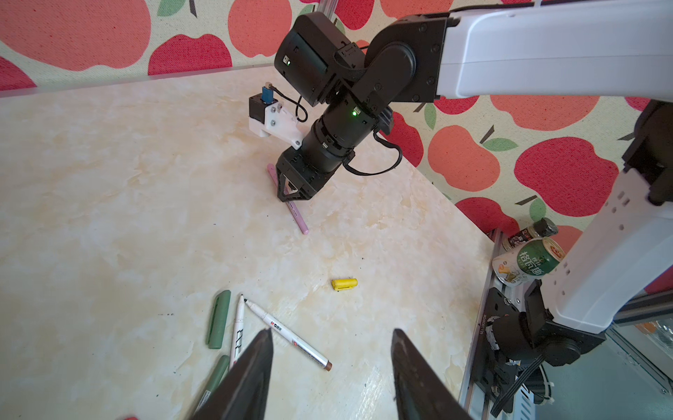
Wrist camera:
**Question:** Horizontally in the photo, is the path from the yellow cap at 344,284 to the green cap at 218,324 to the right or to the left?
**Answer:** left

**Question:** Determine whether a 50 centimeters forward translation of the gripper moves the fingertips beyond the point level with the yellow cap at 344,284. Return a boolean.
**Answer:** true

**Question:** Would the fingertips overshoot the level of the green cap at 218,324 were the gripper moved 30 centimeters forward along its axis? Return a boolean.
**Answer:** true

